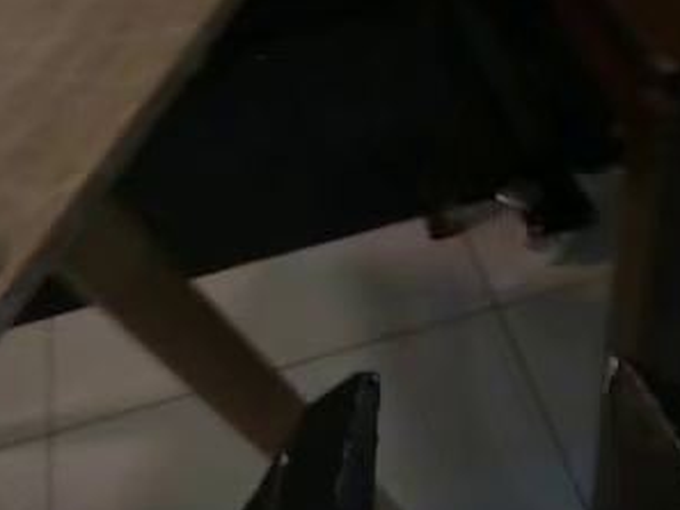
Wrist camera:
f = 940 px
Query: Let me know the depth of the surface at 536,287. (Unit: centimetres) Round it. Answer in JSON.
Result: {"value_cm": 108}
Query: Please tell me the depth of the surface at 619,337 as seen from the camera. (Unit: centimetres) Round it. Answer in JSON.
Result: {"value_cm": 41}
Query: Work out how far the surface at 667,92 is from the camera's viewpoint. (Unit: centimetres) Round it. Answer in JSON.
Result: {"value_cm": 29}
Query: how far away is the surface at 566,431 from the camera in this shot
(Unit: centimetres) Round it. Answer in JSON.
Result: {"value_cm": 93}
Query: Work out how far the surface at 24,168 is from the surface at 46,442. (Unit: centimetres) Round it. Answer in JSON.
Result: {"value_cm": 82}
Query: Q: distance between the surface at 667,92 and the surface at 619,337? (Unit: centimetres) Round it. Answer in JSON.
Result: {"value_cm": 15}
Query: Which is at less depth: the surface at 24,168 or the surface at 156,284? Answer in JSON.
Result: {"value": "surface at 24,168"}
